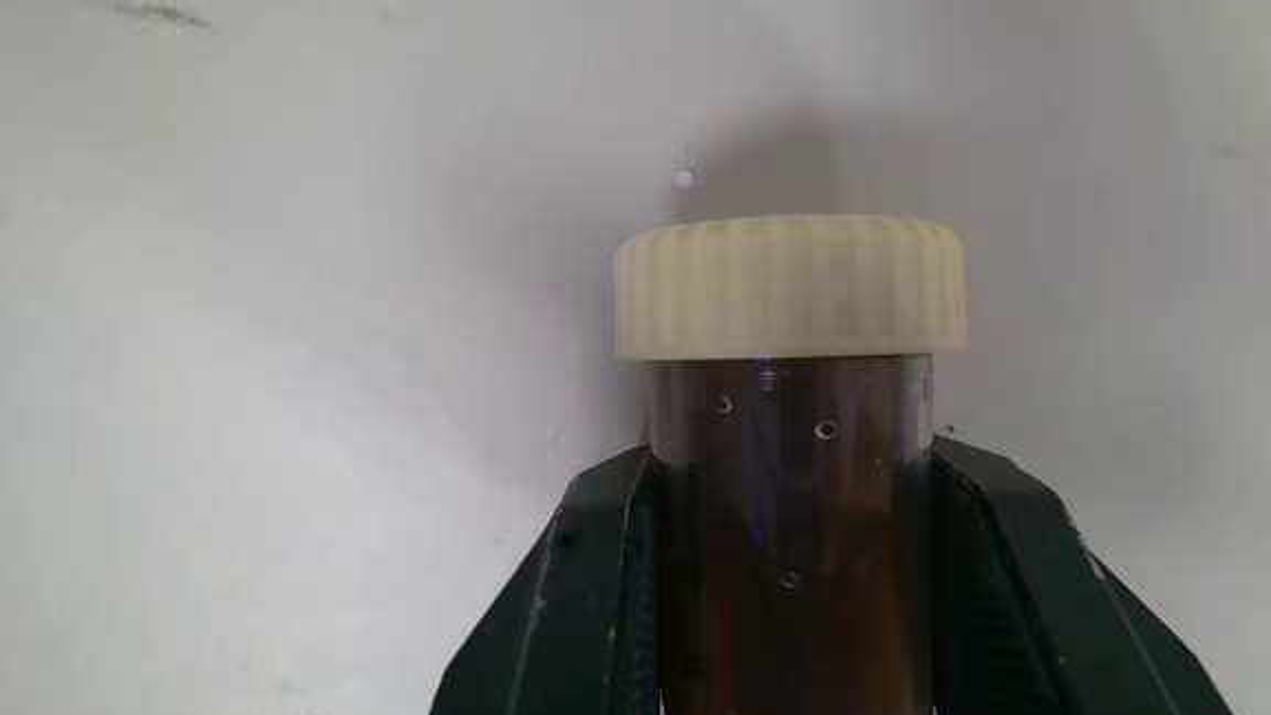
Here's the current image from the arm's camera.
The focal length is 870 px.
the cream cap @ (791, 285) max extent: 33 mm
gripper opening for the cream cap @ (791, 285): 12 mm
